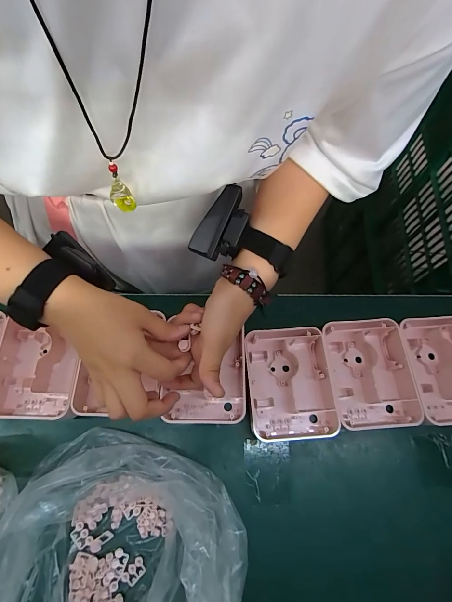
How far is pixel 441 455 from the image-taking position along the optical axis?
36.9 centimetres

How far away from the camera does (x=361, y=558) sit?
34.3 centimetres

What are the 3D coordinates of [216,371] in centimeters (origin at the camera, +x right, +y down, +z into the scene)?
(-0.9, 6.1, 26.3)

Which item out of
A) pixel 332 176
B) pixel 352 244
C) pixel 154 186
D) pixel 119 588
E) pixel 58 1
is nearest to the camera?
pixel 58 1

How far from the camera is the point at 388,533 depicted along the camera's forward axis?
0.34 m

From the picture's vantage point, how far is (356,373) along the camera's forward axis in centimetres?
39.5

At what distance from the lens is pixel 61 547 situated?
30.8 centimetres

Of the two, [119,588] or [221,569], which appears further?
[119,588]

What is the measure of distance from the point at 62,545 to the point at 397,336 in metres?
0.44

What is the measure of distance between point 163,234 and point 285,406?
255 mm

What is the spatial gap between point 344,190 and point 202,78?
0.17m

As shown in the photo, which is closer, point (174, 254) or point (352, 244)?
point (174, 254)

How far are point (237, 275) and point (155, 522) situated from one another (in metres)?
0.28

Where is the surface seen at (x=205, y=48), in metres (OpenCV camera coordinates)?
(-0.010, -0.128, 0.155)

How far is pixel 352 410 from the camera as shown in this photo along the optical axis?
38.3cm

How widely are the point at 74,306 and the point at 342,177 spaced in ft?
0.85

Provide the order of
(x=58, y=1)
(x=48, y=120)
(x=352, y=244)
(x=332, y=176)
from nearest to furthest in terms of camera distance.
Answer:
(x=58, y=1) < (x=48, y=120) < (x=332, y=176) < (x=352, y=244)

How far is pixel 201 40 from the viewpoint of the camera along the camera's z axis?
0.15m

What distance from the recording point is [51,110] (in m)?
0.17

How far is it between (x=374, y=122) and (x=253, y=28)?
0.423ft

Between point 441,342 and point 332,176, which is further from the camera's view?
point 441,342

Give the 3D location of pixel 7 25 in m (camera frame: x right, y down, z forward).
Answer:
(-0.098, -0.124, 0.137)

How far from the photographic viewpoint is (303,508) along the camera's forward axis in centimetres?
34.9
